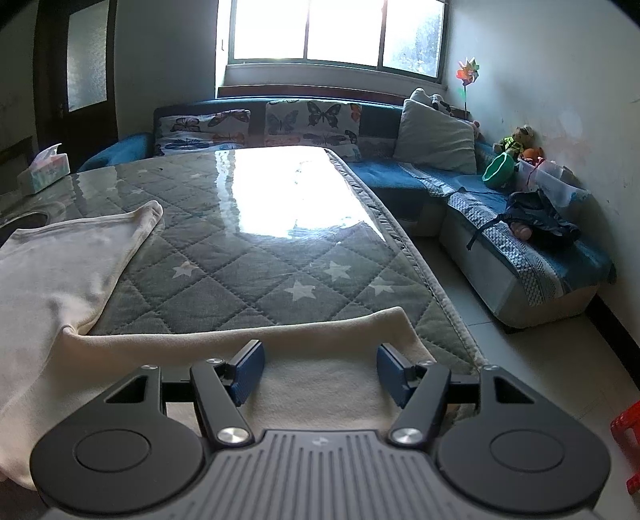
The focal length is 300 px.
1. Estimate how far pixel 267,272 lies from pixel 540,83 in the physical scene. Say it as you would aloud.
Seven feet
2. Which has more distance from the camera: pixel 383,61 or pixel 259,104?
Pixel 383,61
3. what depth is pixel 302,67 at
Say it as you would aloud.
Seven feet
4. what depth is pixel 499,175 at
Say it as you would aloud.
Five feet
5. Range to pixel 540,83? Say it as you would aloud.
Four feet
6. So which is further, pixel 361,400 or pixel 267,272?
Pixel 267,272
